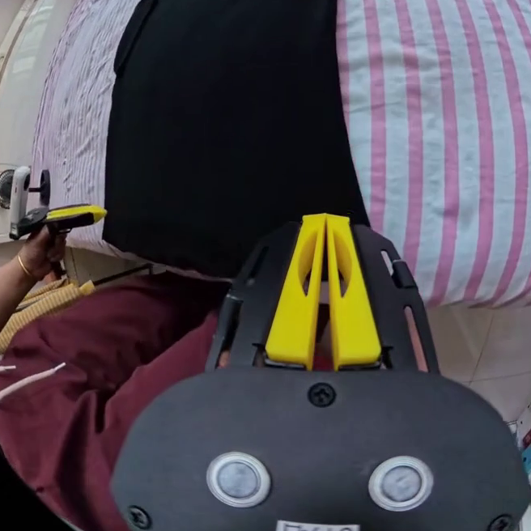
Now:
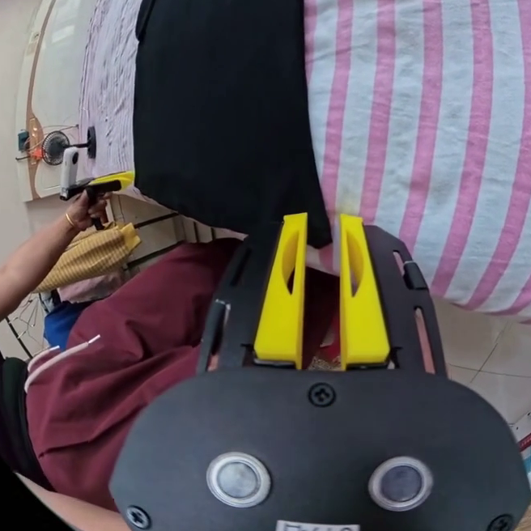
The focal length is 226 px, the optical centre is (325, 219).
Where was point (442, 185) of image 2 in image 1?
[467, 210]
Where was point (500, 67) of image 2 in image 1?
[496, 122]
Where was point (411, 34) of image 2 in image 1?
[433, 96]
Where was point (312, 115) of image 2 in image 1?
[356, 160]
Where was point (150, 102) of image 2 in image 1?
[134, 143]
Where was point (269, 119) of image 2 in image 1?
[310, 163]
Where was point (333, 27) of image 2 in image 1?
[367, 84]
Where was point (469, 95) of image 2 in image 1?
[477, 143]
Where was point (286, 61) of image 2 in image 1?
[325, 110]
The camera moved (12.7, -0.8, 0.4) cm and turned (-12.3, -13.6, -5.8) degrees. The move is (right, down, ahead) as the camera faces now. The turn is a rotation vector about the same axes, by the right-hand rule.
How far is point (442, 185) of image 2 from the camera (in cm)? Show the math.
In image 1: (467, 210)
Lens distortion: too large to triangulate
Estimated depth ≈ 19.5 cm
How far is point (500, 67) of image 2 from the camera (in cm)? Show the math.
In image 1: (496, 122)
Lens distortion: too large to triangulate
Estimated depth ≈ 13.7 cm
